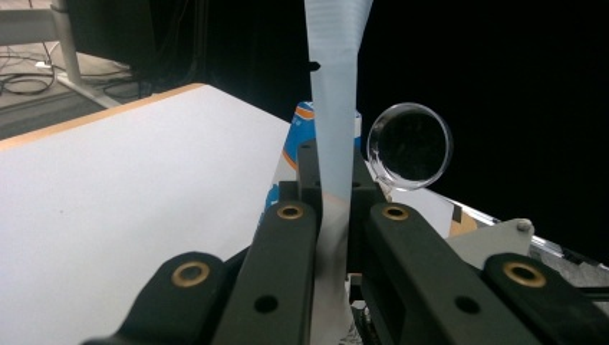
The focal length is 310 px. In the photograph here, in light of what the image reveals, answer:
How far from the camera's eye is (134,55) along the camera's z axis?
1.73 meters

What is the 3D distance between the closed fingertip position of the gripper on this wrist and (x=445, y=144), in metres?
0.18

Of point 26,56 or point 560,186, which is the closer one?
point 560,186

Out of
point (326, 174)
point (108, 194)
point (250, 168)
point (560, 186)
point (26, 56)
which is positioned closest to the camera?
point (326, 174)

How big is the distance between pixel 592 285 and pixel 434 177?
1.66 m

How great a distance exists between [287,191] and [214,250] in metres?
0.25

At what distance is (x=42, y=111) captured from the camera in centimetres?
146.8

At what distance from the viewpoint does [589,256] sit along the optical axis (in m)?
1.31

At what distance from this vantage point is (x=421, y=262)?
0.06 m

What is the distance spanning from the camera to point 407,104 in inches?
10.99

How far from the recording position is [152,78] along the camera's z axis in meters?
1.79

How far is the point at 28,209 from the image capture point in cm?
30.6

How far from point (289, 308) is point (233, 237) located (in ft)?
0.99

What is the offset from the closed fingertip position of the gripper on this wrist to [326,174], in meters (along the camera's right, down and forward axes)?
(-0.004, -0.006, -0.032)

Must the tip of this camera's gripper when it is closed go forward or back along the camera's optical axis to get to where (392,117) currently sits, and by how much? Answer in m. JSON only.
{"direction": "forward", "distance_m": 0.186}

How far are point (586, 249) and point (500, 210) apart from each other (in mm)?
382

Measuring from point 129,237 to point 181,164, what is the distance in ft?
0.42

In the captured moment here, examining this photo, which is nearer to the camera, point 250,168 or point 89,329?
point 89,329

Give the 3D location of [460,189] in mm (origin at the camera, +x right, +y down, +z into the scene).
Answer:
(680, 75, 1336)

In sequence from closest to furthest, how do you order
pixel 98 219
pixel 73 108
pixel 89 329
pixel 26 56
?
pixel 89 329, pixel 98 219, pixel 73 108, pixel 26 56

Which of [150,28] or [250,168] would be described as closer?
[250,168]

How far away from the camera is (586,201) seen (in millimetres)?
1193

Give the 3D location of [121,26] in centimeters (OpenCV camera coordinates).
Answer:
(-96.5, -77.1, 163.9)

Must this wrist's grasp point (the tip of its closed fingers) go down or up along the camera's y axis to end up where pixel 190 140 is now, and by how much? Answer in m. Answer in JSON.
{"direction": "up", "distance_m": 0.053}

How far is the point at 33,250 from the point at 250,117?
0.36 meters

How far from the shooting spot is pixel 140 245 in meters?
0.30

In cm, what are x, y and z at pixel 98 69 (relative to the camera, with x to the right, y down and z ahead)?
(-125.0, -62.3, 188.5)
